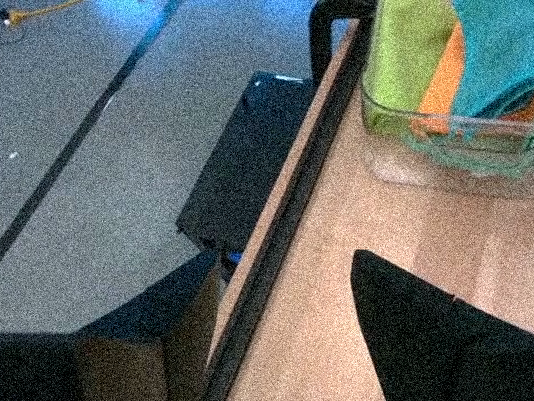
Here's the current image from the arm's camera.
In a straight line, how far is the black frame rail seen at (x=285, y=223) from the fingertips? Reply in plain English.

Looks like 20.7 centimetres.

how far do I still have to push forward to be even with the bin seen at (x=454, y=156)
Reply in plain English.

Around 18.9 centimetres to go.

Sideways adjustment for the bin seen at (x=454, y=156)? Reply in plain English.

That's 15.0 centimetres right.

